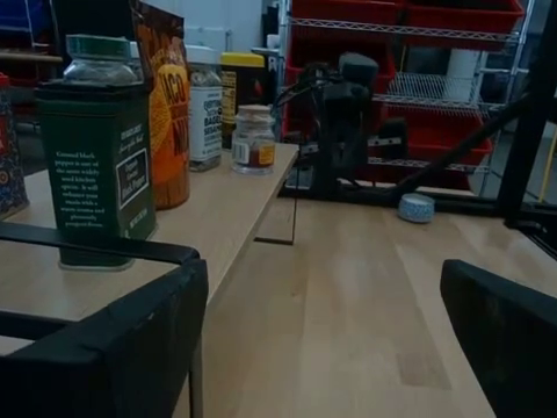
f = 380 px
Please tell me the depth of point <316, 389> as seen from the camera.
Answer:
about 0.304 metres
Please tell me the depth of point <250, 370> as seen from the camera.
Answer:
about 0.320 metres
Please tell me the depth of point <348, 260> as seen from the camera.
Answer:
about 0.522 metres
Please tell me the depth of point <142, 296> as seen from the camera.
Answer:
about 0.081 metres
